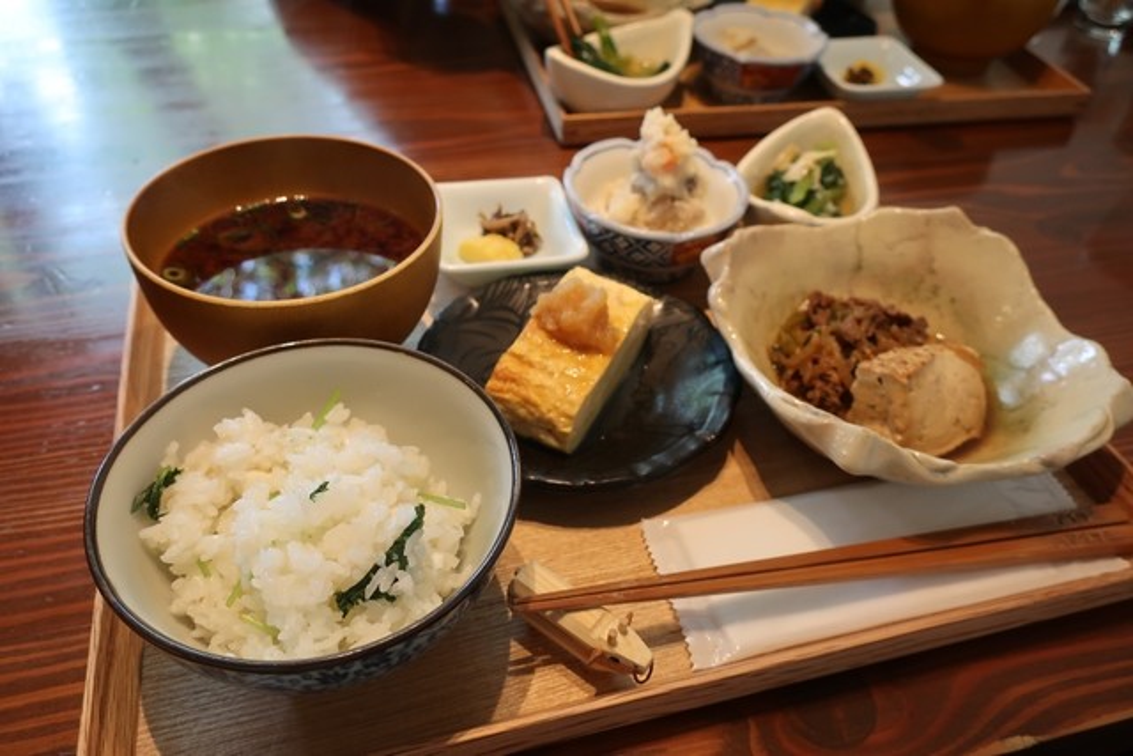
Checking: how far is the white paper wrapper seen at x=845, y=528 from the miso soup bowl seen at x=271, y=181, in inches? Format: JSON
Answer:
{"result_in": 9.7}
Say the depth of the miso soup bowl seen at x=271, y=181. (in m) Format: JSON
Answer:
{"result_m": 0.402}
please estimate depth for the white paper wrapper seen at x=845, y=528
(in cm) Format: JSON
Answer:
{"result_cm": 36.2}
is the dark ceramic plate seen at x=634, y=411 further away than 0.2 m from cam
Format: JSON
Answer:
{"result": true}
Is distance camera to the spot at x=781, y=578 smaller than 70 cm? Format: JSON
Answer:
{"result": true}
